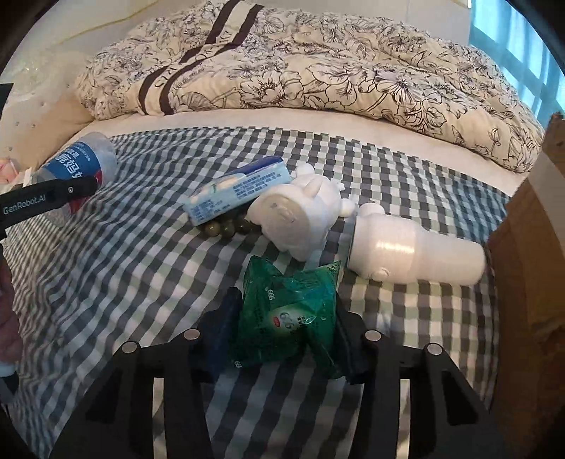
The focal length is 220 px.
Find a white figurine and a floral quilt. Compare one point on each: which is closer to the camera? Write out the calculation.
White figurine: at (300, 219), depth ≈ 12.1 cm
Floral quilt: at (318, 67), depth ≈ 27.4 cm
Compare the depths: 12.1 < 27.4
Answer: white figurine
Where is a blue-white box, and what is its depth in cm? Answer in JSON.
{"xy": [240, 191], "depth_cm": 13.7}
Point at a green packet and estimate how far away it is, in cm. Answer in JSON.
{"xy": [289, 314], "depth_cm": 8.9}
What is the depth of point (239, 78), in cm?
30.4
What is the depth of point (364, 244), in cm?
11.8
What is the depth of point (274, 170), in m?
0.136
